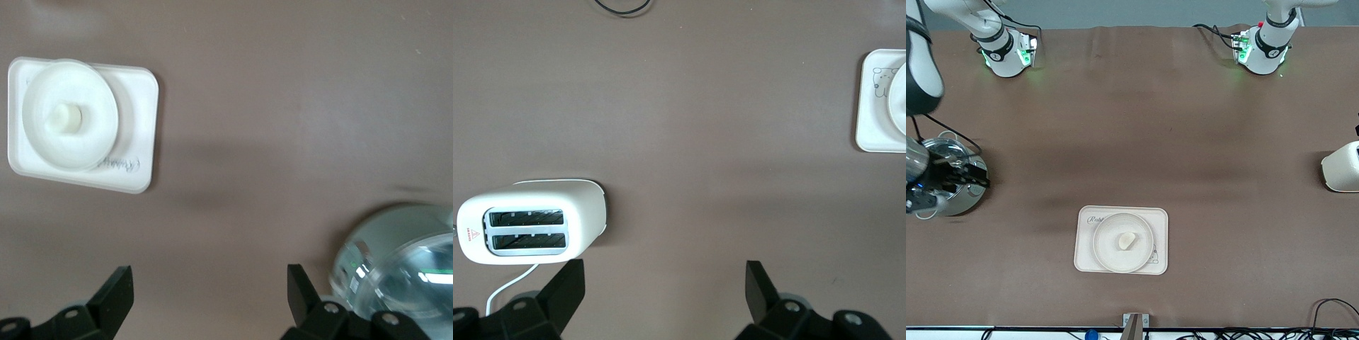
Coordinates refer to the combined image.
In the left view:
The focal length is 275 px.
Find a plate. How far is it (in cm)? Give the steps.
Location: (41, 134)
Endpoints: (33, 78), (108, 153)
Size in the image = √((108 − 33)² + (153 − 78)²) = 106 px
Physical size ≈ 19.0 cm
Depth = focal length × physical size / size in the image = 275 × 19.0 / 106 = 49.3 cm
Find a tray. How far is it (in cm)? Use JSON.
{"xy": [134, 177], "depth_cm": 50.7}
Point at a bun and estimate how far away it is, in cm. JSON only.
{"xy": [68, 116], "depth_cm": 47.5}
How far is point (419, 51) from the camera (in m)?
0.41
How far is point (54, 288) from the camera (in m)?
0.57
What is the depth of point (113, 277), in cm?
13.3
